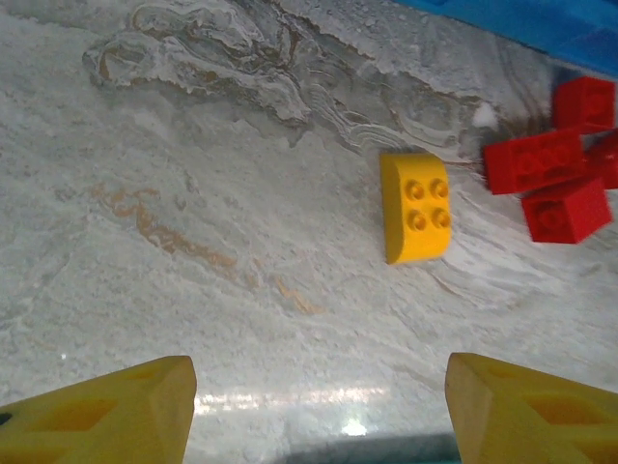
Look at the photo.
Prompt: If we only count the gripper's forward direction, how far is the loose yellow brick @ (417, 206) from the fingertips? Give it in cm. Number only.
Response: 12.1

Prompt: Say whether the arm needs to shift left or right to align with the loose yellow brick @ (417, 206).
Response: right

